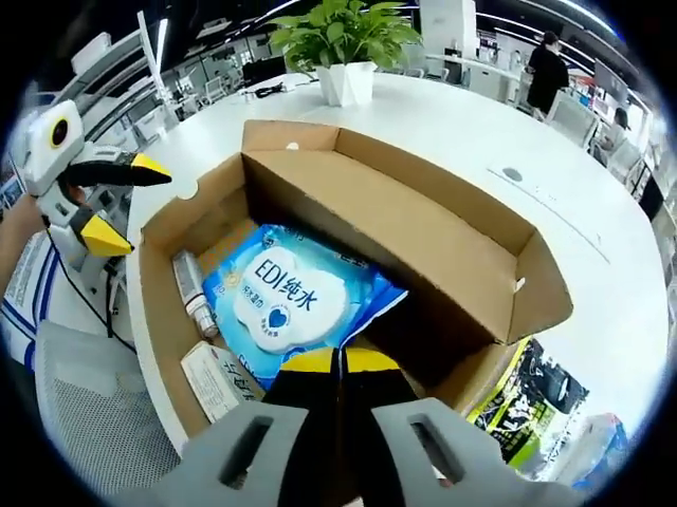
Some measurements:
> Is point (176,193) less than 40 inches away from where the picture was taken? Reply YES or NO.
YES
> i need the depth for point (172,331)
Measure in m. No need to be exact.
0.13 meters
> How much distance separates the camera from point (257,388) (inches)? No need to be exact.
5 inches
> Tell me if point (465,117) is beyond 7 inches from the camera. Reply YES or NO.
YES
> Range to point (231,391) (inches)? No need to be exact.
4 inches
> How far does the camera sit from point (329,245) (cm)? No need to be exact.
17 centimeters
